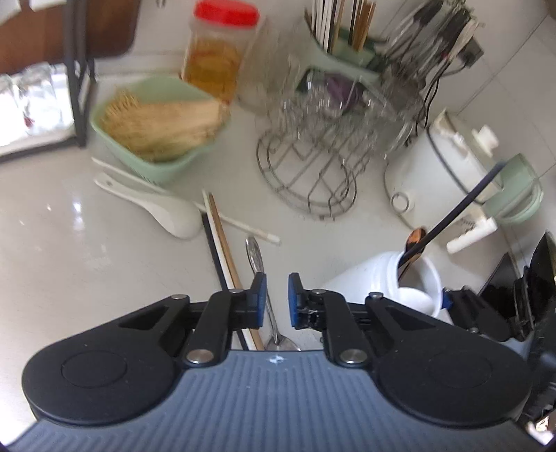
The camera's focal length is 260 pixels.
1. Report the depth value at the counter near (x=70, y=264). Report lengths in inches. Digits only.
8
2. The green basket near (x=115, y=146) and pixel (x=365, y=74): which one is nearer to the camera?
green basket near (x=115, y=146)
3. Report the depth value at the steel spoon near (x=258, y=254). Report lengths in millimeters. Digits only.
292
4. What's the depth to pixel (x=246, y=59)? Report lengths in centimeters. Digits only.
35
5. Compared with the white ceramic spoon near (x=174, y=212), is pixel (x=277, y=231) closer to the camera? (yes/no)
No.
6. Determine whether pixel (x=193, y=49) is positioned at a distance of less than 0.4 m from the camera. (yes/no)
Yes.
